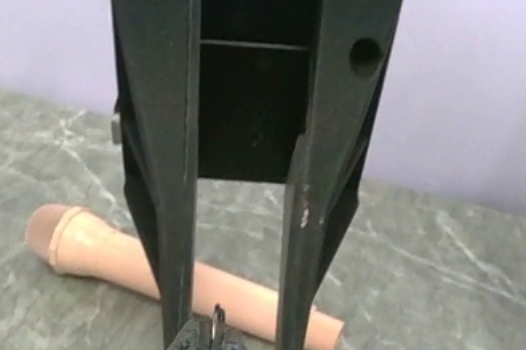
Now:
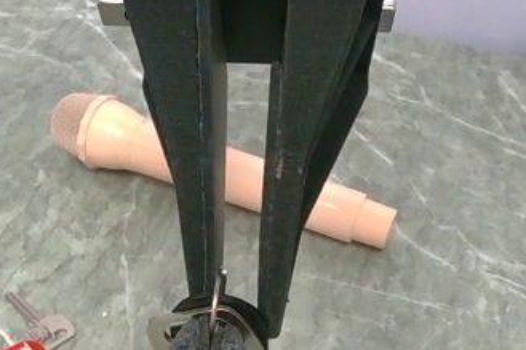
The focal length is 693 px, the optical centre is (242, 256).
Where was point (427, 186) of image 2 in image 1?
[372, 305]
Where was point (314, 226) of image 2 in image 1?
[267, 334]
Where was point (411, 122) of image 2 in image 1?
[358, 250]
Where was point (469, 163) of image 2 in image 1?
[410, 288]
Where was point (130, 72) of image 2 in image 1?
[101, 193]
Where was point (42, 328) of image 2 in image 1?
out of view
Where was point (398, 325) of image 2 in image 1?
out of view
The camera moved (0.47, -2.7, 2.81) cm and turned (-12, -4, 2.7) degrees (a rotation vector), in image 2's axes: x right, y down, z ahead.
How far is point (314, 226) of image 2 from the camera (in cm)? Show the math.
In image 1: (267, 334)
Lens distortion: small
Without the rotation = (267, 334) rotated by (12, 4, -2.7) degrees = (316, 186)
Shift in y = 186 − 226 = -40 px
Pixels from centre = 186 − 256 = -70 px
Depth = (focal length × move down − pixels from centre × move ahead) / shift = (693 × (-2.7) − (-70) × 2.81) / (-40) = (-1871.1 − (-196.7)) / (-40) = -1674.4 / (-40) = 41.9 cm
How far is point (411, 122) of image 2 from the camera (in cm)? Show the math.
In image 1: (358, 250)
Lens distortion: small
Without the rotation = (358, 250) rotated by (12, 4, -2.7) degrees = (408, 94)
Shift in y = 94 − 122 = -28 px
Pixels from centre = 94 − 256 = -162 px
Depth = (focal length × move down − pixels from centre × move ahead) / shift = (693 × (-2.7) − (-162) × 2.81) / (-28) = (-1871.1 − (-455.22)) / (-28) = -1415.88 / (-28) = 50.6 cm
